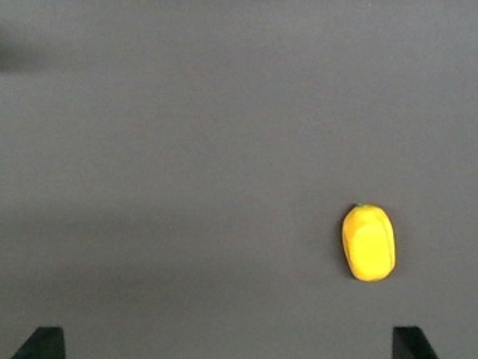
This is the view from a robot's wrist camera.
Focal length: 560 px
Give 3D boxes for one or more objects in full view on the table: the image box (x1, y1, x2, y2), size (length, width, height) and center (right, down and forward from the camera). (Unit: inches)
1. yellow object: [341, 205, 396, 281], [3.0, 2.0, 1.7], [5.1, 2.4, 22.5] in

